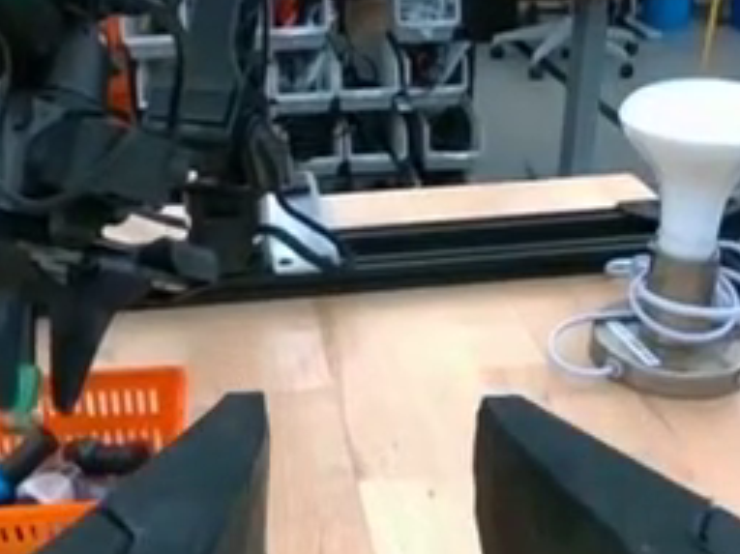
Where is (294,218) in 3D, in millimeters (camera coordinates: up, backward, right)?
(43, -696, -58)

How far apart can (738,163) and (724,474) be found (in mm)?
167

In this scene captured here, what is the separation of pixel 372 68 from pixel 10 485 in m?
1.937

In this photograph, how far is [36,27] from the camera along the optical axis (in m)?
0.416

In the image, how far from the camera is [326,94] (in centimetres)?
220.8

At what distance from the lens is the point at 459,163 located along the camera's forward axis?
242.3cm

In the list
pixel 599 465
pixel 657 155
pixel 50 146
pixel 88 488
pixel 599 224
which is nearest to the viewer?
pixel 599 465

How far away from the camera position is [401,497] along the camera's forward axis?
1.643 feet

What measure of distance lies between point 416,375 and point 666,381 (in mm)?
149

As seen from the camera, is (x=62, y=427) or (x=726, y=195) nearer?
(x=62, y=427)

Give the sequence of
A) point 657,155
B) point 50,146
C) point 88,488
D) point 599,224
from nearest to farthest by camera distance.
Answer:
point 50,146
point 88,488
point 657,155
point 599,224

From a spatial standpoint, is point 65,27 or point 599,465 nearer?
point 599,465

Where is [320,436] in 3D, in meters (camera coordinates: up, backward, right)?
(-0.092, -0.545, -0.030)

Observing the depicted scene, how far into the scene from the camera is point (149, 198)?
414mm

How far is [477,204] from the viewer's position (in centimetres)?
82.6

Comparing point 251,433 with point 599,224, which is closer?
point 251,433

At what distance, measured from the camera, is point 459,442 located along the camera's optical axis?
544 mm

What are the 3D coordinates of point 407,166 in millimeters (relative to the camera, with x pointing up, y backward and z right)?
(274, -2345, 85)

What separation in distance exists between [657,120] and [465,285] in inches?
8.53

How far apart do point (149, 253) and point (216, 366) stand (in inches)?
6.08

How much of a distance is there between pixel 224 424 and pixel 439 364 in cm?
52.5

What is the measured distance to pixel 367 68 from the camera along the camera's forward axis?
2.290 meters

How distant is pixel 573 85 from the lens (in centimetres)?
271.8
